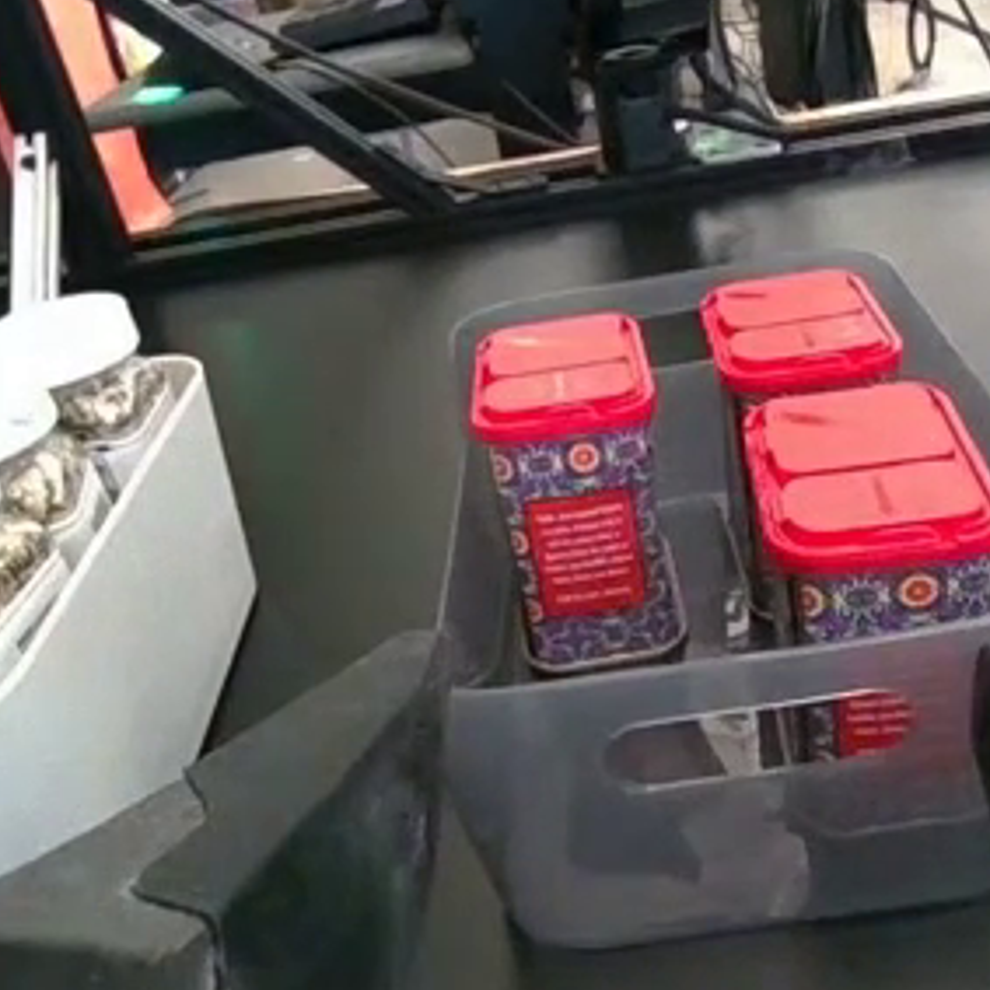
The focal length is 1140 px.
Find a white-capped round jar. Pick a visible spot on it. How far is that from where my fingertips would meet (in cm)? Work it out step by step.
Where the fingertips would meet: at (720, 688), depth ≈ 10.9 cm
White-capped round jar: at (61, 344), depth ≈ 33.4 cm
Forward = object depth - fingertip depth = 33.4 - 10.9 = 22.5 cm
Right of the fingertips ≈ -17.3 cm
Down from the fingertips ≈ -6.3 cm
Total distance = √(forward² + right² + down²) = √(22.5² + (-17.3)² + (-6.3)²) = 29.1 cm
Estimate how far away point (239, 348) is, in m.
0.64
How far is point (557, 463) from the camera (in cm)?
30.4
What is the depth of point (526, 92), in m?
1.13
